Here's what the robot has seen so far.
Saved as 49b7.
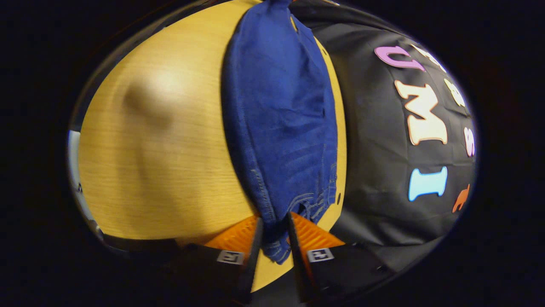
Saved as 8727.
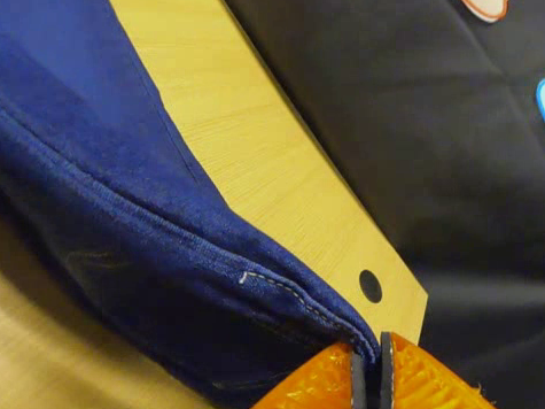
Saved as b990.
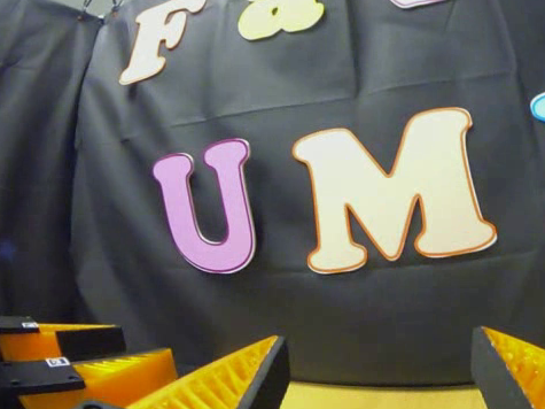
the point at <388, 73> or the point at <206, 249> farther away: The point at <206, 249>.
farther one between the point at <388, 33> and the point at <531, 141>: The point at <388, 33>.
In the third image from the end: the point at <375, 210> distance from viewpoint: 47.2 cm.
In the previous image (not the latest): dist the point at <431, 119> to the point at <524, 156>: 15.3 cm.
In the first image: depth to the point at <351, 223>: 54.4 cm.
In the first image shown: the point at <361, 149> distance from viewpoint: 54.9 cm.
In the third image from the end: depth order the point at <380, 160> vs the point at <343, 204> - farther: The point at <343, 204>.
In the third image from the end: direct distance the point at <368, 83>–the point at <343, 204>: 74.6 cm.
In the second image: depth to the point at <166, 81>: 41.5 cm.
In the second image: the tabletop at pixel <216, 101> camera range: 46.5 cm.
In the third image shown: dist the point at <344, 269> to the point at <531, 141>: 44.3 cm.
